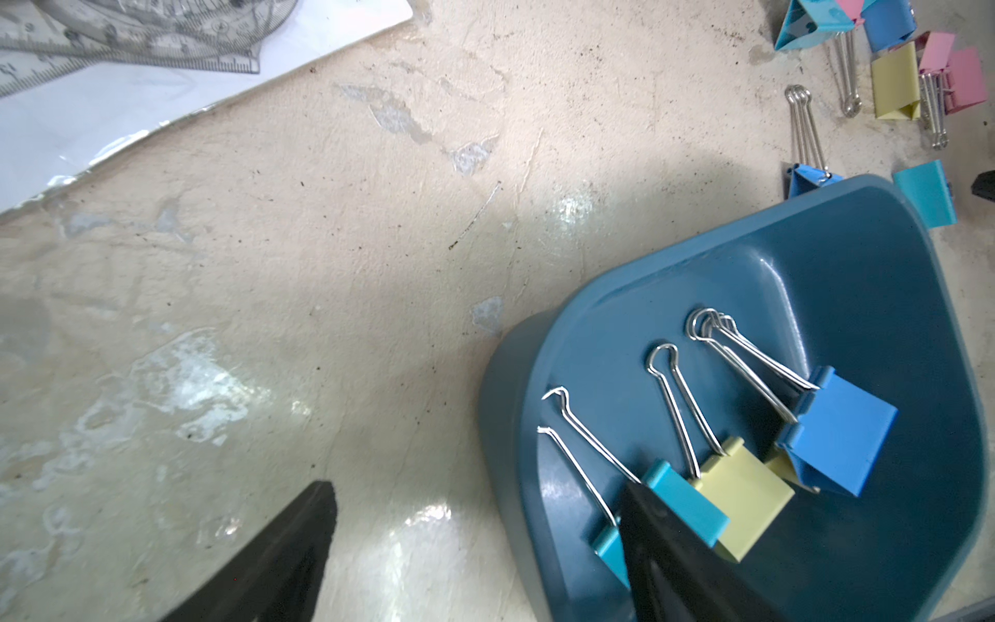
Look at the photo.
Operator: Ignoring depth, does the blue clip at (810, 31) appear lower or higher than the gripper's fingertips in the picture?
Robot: The blue clip at (810, 31) is higher in the picture.
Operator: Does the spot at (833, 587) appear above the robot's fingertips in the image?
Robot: No.
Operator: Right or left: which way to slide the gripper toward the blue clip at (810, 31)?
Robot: From what I can see, right.
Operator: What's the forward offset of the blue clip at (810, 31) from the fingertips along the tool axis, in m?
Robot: About 0.220 m along the axis.
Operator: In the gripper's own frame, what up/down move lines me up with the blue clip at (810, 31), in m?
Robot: Go 0.135 m up.
